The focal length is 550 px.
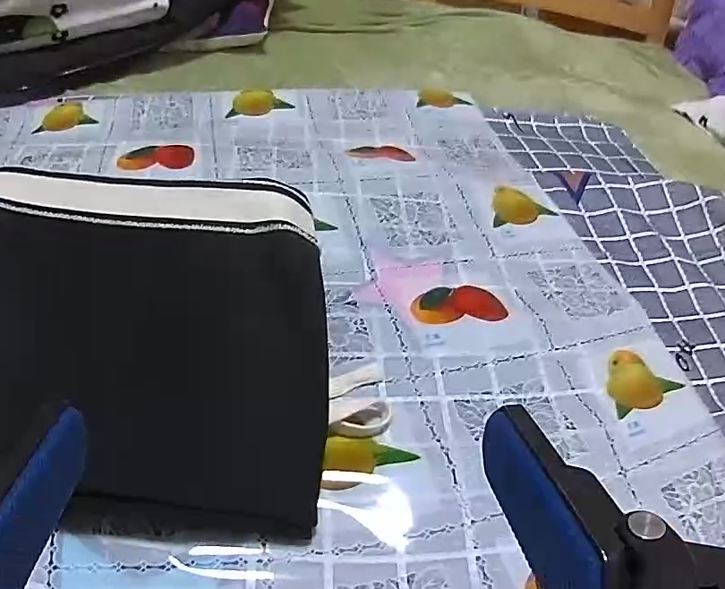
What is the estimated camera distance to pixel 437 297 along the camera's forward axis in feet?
1.516

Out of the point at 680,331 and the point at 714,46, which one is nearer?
the point at 680,331

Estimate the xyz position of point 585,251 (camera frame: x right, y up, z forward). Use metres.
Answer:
(0.229, 0.041, 0.534)

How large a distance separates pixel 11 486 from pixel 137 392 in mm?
241

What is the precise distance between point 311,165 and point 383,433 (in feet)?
1.057

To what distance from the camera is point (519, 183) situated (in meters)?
0.607

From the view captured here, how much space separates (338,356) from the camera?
404 mm

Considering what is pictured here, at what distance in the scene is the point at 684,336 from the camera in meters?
0.467

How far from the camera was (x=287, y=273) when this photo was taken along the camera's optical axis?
0.367 m

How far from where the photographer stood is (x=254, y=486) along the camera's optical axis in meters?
0.286

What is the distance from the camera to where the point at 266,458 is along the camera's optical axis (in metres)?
0.296

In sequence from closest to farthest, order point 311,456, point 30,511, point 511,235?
point 30,511 → point 311,456 → point 511,235

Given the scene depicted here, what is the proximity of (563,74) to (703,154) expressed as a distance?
30.5 centimetres

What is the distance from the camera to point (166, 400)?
302 mm

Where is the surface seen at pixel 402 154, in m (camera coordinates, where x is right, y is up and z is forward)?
(0.047, 0.157, 0.614)

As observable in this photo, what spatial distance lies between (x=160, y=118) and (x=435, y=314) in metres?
0.409

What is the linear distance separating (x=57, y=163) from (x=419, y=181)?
1.290 ft

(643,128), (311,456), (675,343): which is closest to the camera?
(311,456)

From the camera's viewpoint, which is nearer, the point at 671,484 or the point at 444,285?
the point at 671,484

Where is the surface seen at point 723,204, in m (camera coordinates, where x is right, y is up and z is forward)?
(0.445, 0.099, 0.567)

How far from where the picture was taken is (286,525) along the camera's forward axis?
28.9 cm

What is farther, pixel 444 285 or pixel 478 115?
pixel 478 115

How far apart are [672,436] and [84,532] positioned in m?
0.412
